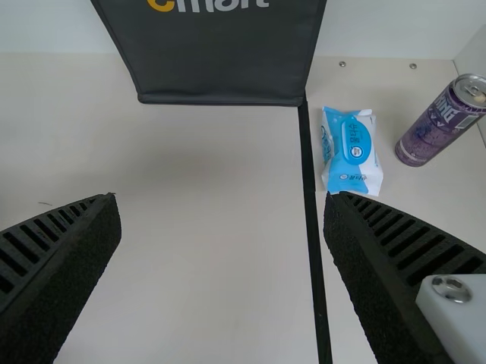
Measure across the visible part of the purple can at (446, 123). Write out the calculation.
True size ≈ 5.8 cm
Edges: (431, 105), (457, 137)
Size in the image = sqrt((457 - 431)^2 + (137 - 105)^2) = 41 px
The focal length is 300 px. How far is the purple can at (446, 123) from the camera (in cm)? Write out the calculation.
Depth = focal length * true size / size in the image = 300 * 5.8 / 41 = 42.4 cm
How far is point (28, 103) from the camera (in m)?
0.533
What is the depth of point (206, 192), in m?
0.469
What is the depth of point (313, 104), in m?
0.547
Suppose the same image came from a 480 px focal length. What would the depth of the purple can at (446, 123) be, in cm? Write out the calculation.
Depth = focal length * true size / size in the image = 480 * 5.8 / 41 = 67.9 cm
